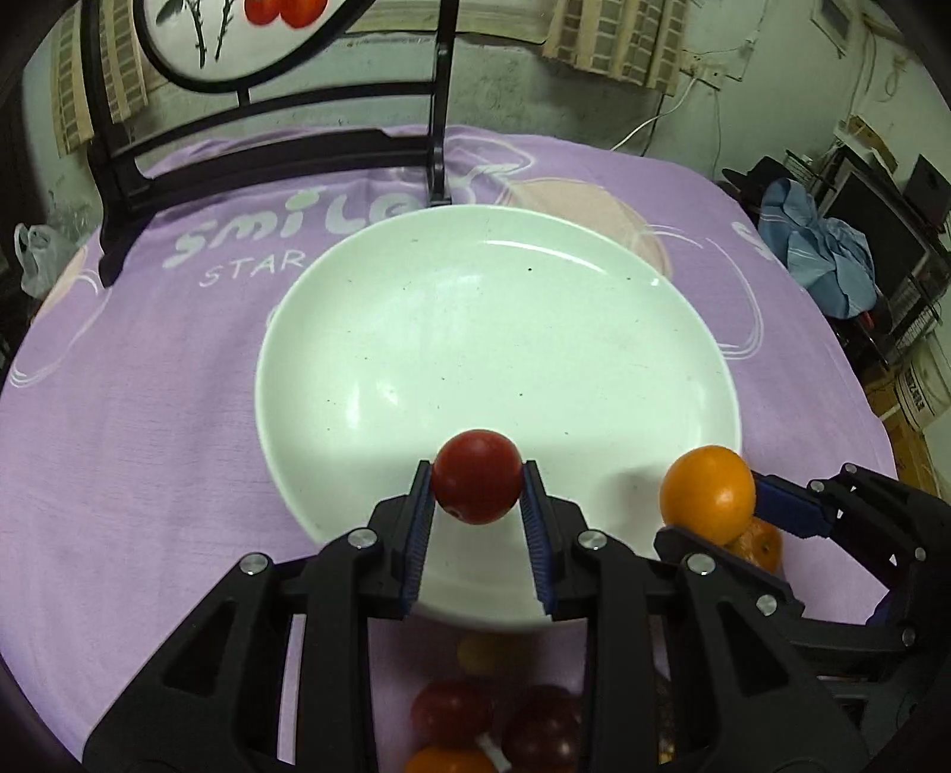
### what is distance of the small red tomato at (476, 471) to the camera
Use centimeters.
Maybe 10.6 centimeters.

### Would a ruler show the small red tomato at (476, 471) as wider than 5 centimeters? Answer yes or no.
No.

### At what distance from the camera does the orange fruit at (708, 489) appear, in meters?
About 0.098 meters.

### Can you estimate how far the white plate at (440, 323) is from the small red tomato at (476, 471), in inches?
Roughly 4.8 inches.

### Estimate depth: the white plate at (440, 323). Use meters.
Roughly 0.210 meters.

